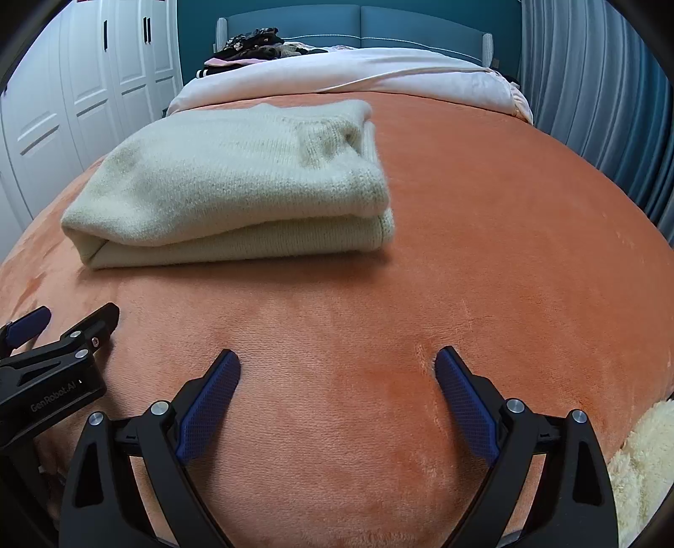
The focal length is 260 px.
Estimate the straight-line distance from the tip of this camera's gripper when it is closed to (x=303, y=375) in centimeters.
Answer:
3.1

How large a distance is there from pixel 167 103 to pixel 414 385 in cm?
226.8

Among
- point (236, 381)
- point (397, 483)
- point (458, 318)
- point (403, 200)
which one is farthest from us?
point (403, 200)

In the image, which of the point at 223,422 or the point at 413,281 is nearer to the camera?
the point at 223,422

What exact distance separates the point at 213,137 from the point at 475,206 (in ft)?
0.713

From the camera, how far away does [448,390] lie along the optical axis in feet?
0.299

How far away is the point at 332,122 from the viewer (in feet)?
0.461

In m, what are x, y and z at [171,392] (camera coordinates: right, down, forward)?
(-0.075, 0.048, 0.093)

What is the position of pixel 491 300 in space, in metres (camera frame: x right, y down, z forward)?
(0.087, 0.009, 0.131)

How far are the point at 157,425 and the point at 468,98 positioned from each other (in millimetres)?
1378

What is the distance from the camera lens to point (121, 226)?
12.1cm

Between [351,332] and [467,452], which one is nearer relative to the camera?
[467,452]

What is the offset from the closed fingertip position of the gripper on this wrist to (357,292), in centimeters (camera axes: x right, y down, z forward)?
(0.8, -3.2, 0.5)

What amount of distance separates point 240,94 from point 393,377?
3.409 feet

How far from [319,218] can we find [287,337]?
2.37 inches

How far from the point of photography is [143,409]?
0.084 m

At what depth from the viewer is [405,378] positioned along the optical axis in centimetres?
10.2

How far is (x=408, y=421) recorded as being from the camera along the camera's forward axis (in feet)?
0.292

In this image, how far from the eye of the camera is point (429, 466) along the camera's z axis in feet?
0.249

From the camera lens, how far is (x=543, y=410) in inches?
3.31

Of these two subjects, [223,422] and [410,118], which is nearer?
[223,422]

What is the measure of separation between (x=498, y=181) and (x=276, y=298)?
28.4 centimetres

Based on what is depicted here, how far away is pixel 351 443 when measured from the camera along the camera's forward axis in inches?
3.30

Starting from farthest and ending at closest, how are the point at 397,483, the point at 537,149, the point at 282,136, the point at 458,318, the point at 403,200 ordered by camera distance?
the point at 537,149 > the point at 403,200 > the point at 282,136 > the point at 458,318 > the point at 397,483

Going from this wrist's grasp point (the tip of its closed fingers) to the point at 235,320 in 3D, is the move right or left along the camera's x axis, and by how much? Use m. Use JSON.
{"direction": "left", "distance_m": 0.051}

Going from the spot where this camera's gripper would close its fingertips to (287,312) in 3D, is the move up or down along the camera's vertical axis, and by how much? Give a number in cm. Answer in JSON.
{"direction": "up", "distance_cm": 2.3}

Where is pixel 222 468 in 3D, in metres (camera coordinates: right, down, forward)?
(-0.044, 0.069, 0.073)
